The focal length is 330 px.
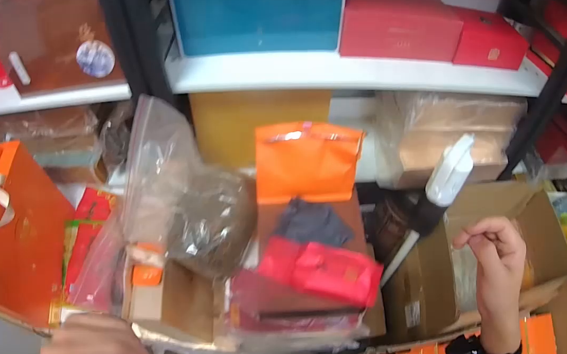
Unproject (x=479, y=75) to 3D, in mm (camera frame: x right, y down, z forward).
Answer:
(487, -234, 663)

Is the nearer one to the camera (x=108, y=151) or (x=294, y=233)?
(x=294, y=233)

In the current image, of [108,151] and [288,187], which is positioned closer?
[288,187]

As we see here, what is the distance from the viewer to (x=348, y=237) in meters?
0.613

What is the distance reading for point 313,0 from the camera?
59.7 centimetres

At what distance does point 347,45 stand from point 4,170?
811mm

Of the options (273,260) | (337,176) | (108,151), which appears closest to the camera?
(273,260)

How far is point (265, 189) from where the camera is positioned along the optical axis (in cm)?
63.7

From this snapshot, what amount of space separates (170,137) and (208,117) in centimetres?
16.6

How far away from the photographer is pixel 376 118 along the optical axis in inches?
37.03

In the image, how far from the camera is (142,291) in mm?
573

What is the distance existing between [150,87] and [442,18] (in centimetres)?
64.3

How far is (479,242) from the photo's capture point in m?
0.285

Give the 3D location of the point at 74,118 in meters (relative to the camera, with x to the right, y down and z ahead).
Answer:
(-0.537, -0.145, 0.703)

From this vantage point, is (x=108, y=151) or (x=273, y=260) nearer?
(x=273, y=260)

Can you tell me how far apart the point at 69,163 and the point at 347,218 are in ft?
2.635

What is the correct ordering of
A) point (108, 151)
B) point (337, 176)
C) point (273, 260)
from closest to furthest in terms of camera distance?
point (273, 260) < point (337, 176) < point (108, 151)

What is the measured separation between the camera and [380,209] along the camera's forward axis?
4.285ft

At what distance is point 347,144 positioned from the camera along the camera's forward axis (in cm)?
59.0

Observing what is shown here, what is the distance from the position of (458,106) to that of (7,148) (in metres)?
1.101

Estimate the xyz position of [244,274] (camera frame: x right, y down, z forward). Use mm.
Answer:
(-80, 208, 670)

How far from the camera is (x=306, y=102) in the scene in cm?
74.3

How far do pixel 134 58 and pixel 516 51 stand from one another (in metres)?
0.898
